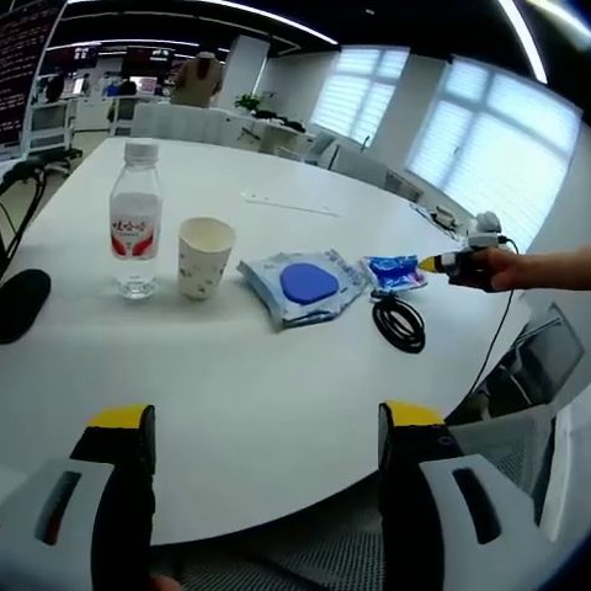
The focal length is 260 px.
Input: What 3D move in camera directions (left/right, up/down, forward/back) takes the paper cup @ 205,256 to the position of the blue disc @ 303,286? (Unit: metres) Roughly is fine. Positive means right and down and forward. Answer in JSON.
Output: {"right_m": 0.11, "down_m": 0.03, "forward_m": 0.12}
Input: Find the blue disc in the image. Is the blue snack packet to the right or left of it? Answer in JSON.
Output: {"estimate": "right"}
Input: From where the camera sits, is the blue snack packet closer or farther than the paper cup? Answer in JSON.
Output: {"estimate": "farther"}
